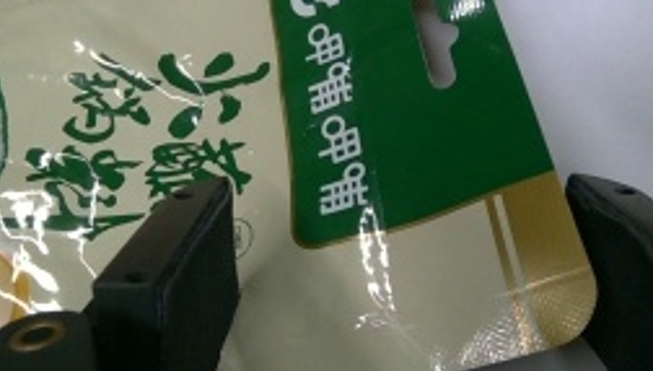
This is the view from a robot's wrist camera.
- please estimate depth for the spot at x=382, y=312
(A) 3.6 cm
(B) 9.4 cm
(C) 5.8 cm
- B
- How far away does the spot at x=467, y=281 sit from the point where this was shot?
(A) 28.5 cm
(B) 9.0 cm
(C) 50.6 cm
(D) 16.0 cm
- B
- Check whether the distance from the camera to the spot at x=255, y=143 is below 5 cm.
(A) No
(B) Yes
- A
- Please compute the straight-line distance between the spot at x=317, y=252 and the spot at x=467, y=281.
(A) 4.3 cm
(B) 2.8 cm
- B
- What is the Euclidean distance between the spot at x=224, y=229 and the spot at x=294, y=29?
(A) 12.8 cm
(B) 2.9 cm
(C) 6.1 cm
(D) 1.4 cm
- C
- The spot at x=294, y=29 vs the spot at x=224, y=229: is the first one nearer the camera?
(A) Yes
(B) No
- B
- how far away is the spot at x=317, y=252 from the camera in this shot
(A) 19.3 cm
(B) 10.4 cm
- B
